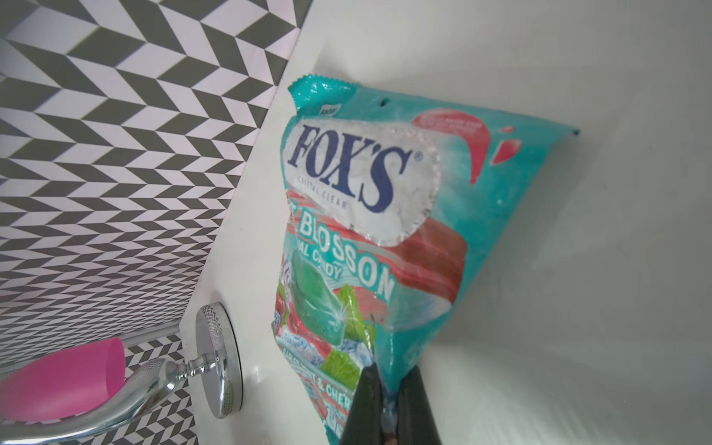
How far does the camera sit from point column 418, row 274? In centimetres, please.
7.6 centimeters
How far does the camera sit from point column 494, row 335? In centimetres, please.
8.7 centimeters
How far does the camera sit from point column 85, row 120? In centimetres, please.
16.3 centimeters
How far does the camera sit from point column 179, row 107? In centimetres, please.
17.7 centimeters
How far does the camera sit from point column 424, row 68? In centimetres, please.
9.5 centimeters
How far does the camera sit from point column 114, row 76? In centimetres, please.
14.8 centimeters
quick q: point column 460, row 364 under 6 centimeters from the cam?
nope
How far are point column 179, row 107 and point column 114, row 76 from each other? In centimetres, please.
3.3 centimeters
